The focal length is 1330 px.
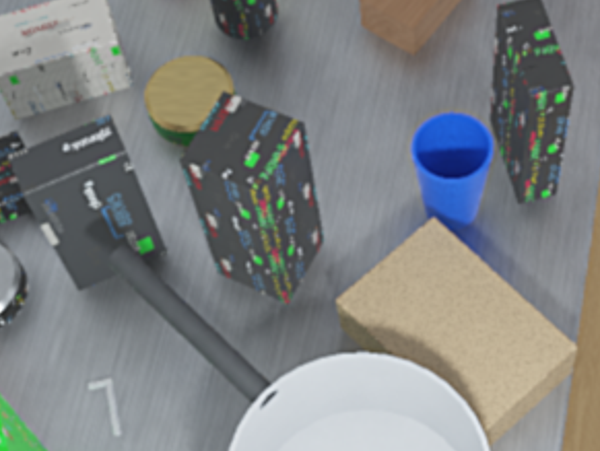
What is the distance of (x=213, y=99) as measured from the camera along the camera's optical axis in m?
1.25

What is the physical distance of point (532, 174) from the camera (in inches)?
45.88

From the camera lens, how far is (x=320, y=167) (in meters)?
1.25

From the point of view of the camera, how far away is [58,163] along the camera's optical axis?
1.06 metres

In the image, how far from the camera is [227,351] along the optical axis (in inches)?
40.71

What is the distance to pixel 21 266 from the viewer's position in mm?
1203

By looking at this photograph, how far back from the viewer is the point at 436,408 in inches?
41.83

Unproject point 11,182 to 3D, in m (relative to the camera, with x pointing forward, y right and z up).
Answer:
(1.236, -0.267, 0.040)

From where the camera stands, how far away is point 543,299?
116.2cm

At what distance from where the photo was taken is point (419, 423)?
1.11m
